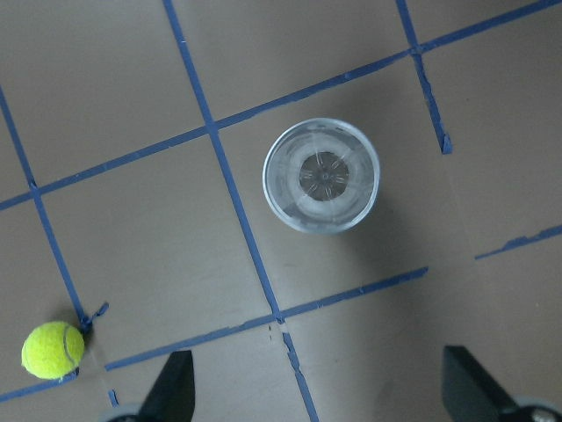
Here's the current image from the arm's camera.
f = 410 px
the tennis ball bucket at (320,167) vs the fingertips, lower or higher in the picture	higher
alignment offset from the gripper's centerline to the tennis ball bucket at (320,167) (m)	right: 0.031, up: 0.076
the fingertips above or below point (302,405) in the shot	above
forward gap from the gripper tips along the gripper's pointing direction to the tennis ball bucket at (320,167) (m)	0.320
